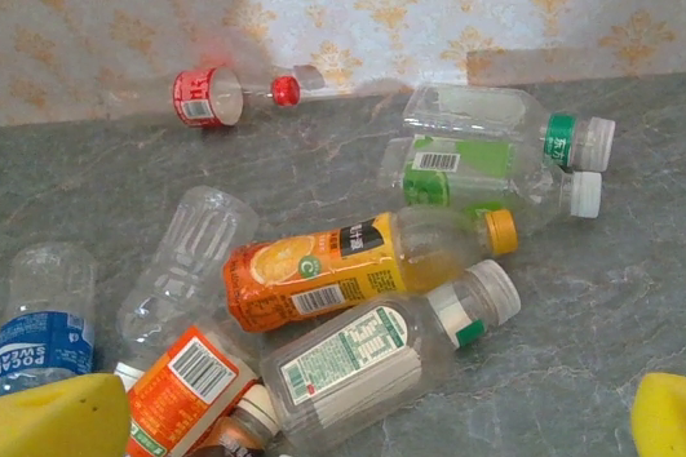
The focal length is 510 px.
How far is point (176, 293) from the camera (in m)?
0.36
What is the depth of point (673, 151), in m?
0.40
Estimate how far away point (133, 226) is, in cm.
49.5
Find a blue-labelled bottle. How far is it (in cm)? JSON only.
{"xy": [38, 335], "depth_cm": 35.7}
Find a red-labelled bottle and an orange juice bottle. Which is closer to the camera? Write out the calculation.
Red-labelled bottle: pixel (212, 96), depth ≈ 51.8 cm
Orange juice bottle: pixel (348, 270), depth ≈ 33.8 cm
Compare the depths: 33.8 < 51.8
Answer: orange juice bottle
